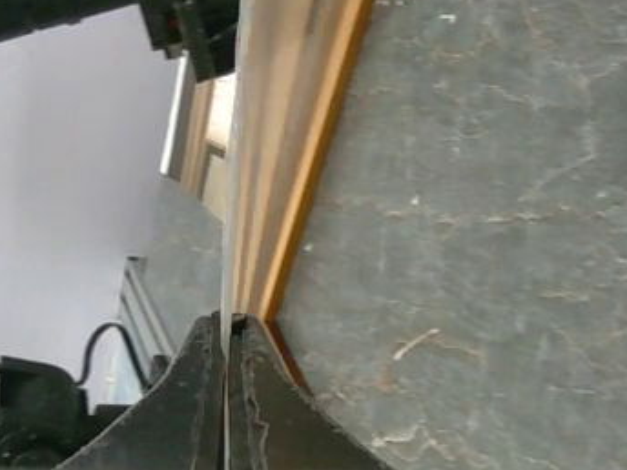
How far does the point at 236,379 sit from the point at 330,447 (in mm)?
27

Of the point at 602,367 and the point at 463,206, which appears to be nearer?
the point at 602,367

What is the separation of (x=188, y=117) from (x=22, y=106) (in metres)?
0.219

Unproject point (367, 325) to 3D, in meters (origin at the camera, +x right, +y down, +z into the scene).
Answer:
(0.023, 0.041, 0.361)

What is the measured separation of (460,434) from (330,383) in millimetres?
107

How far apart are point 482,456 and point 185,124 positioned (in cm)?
46.8

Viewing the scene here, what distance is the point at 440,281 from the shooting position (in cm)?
31.3

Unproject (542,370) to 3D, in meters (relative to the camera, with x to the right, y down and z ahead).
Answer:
(0.071, 0.043, 0.256)

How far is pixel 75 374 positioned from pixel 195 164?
383mm

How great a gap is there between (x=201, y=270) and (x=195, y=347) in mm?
489

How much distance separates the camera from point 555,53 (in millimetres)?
266

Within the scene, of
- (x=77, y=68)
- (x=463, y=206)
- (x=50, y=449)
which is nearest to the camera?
(x=463, y=206)

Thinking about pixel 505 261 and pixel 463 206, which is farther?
pixel 463 206

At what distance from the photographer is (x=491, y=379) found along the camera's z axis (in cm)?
27.7

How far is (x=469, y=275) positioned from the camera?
11.62 inches

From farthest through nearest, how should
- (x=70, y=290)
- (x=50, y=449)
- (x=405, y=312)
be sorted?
(x=70, y=290) > (x=50, y=449) > (x=405, y=312)

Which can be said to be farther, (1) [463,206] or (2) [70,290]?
(2) [70,290]

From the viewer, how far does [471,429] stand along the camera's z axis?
284mm

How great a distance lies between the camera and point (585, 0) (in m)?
0.256

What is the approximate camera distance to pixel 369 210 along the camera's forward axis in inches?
14.55

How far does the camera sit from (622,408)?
22.5cm

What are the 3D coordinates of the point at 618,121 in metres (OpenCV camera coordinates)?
(0.088, -0.033, 0.238)

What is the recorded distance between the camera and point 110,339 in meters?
0.888
